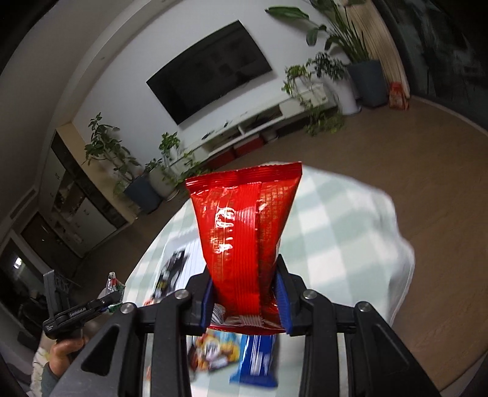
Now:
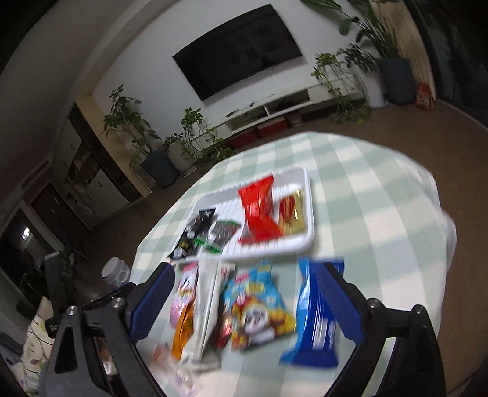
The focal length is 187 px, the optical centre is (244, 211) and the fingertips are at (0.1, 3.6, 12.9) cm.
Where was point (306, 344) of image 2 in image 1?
[245, 371]
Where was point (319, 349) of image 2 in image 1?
[256, 374]
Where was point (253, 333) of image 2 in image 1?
[212, 360]
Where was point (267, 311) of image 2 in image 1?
[219, 344]
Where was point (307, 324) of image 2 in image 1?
[245, 357]
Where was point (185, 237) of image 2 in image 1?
[162, 278]
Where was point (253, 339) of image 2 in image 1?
[213, 364]
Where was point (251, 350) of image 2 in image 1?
[213, 372]
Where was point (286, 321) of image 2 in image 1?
[233, 351]
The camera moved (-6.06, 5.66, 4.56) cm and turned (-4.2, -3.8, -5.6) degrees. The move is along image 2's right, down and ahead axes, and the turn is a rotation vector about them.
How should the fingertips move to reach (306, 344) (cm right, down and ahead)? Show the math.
Same point in image 1: (245, 371)
Lens distortion: too large to triangulate
Estimated depth ≈ 12.9 cm
Right of the camera ≈ 5.5 cm
Down from the camera ≈ 11.8 cm
From the fingertips = (right, down, depth) - fingertips = (5.5, 11.8, 12.9) - (0.1, 3.6, 12.9) = (5.4, 8.2, 0.0) cm
Would closing now pinch that exact spot? no
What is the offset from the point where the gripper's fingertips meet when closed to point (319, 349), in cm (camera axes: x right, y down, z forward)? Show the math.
Same point in image 1: (256, 374)
Lens distortion: too large to triangulate
Estimated depth ≈ 12.4 cm
Right of the camera ≈ 6.7 cm
Down from the camera ≈ 12.3 cm
From the fingertips = (right, down, depth) - fingertips = (6.7, 12.3, 12.4) - (0.1, 3.6, 12.9) = (6.6, 8.7, -0.5) cm
Would closing now pinch that exact spot? no
